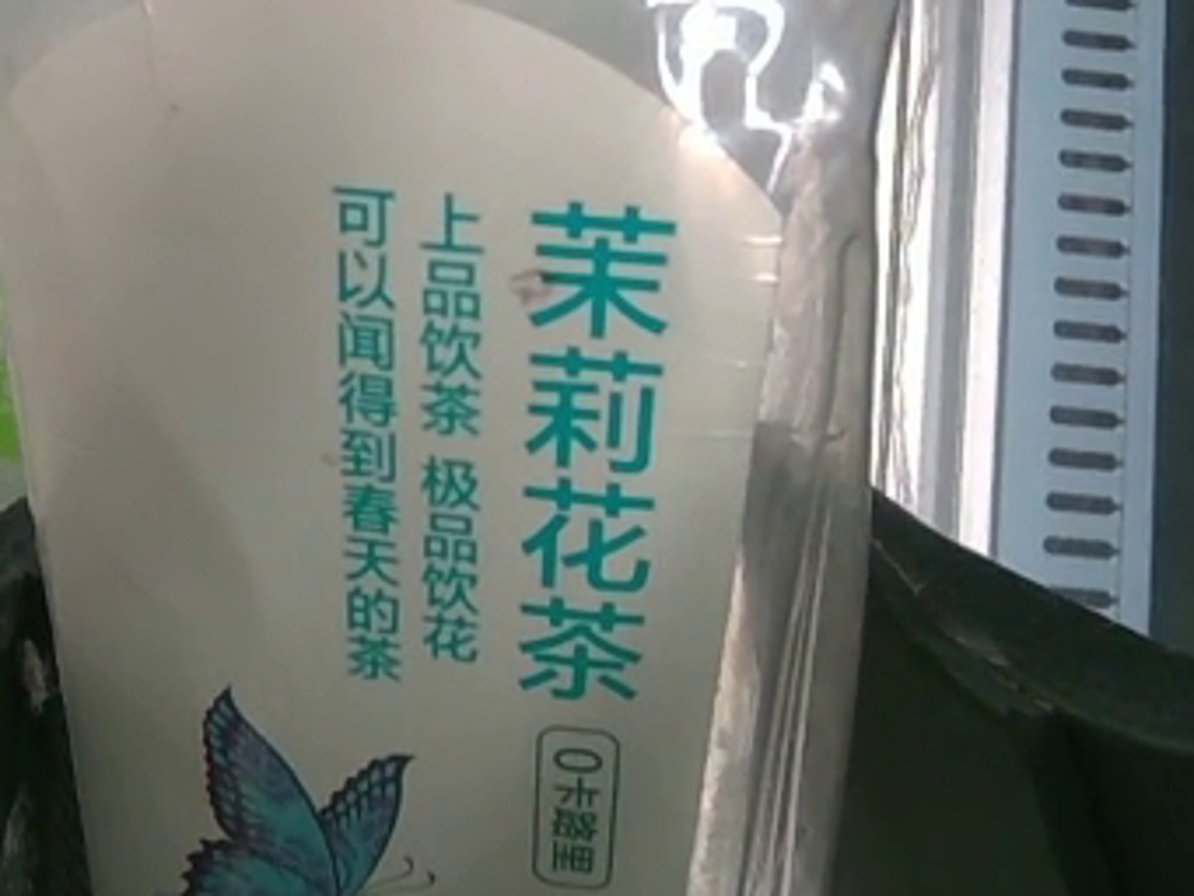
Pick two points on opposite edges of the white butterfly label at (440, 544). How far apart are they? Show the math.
Physical size ≈ 4.1 cm
Endpoints: (44, 542), (737, 547)
Apparent size = √((737 − 44)² + (547 − 542)²) = 693 px
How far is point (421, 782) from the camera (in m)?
0.08
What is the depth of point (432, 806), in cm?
7.9
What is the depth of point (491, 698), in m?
0.07
